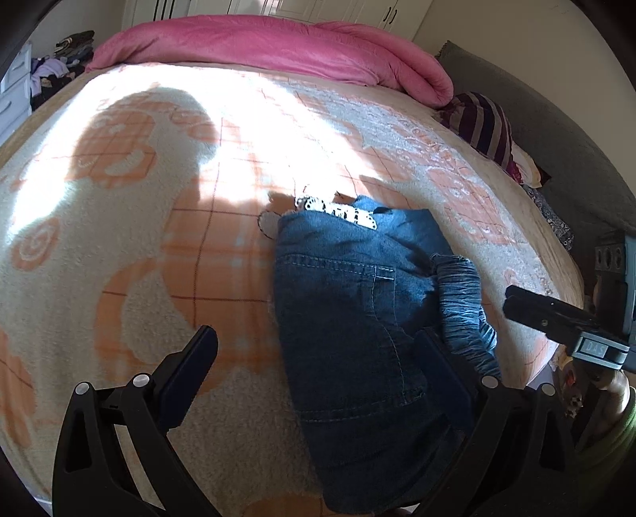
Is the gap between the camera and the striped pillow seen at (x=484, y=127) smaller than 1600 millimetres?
Yes.
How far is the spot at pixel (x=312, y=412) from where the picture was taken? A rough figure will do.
109 millimetres.
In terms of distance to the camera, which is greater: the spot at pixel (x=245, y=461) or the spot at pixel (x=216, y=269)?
The spot at pixel (x=216, y=269).
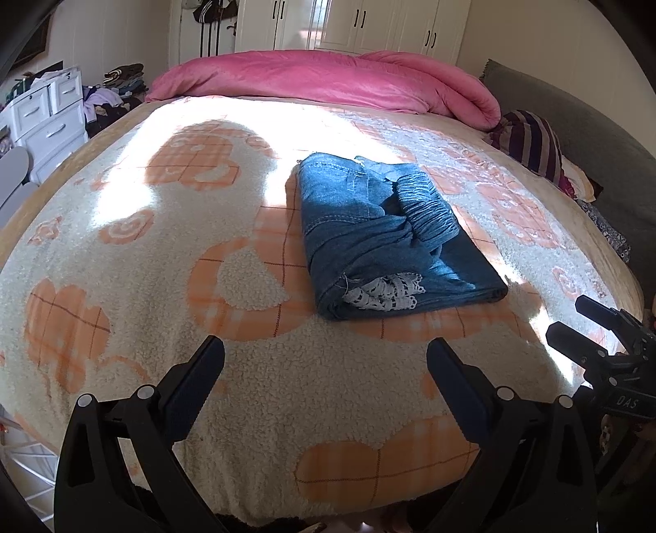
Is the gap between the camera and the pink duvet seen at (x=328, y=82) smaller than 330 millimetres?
No.
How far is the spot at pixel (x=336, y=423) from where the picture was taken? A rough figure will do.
133 millimetres.
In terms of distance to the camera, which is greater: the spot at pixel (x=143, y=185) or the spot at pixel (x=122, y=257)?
The spot at pixel (x=143, y=185).
